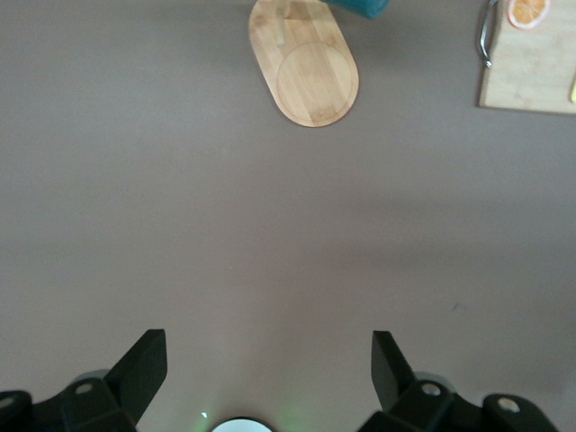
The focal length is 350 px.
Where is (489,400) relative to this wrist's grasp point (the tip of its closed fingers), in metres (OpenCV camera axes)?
(0.067, -0.010, -0.065)

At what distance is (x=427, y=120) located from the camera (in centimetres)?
57.3

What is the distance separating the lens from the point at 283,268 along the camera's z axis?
2.039ft

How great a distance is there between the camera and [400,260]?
0.620 metres

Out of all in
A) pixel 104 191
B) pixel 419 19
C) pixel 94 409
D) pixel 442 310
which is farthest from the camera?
pixel 442 310

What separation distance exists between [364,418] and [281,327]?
0.257 metres

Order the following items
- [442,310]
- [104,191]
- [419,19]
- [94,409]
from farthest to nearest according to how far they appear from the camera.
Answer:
[442,310] > [104,191] > [419,19] > [94,409]

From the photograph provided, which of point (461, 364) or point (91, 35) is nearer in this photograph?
point (91, 35)

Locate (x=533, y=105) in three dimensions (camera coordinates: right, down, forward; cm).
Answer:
(38.9, -18.3, 55.5)

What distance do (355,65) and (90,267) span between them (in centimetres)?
57.2

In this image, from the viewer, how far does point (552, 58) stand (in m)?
0.540

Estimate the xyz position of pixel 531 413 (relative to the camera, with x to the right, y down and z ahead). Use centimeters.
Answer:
(6.5, 5.2, 9.3)

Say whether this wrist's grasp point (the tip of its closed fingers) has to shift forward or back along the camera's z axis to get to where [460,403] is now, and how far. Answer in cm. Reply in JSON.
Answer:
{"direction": "back", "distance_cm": 5.9}

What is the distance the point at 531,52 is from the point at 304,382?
2.235ft

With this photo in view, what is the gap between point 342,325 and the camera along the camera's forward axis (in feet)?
2.112

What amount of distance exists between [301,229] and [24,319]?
0.537 meters

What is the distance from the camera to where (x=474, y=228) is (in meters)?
0.610

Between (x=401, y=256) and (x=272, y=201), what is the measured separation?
249 millimetres

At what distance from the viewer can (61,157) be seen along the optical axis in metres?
0.580

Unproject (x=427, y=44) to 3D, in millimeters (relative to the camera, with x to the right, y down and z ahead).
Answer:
(216, -279, 550)

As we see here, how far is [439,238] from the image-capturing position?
2.012ft

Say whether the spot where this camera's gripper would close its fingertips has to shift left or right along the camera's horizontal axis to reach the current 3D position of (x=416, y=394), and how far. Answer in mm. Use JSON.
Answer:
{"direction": "right", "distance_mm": 48}

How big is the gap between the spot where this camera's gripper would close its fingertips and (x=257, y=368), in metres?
0.545

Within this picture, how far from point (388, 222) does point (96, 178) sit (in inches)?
19.86

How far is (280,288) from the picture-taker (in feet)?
2.063
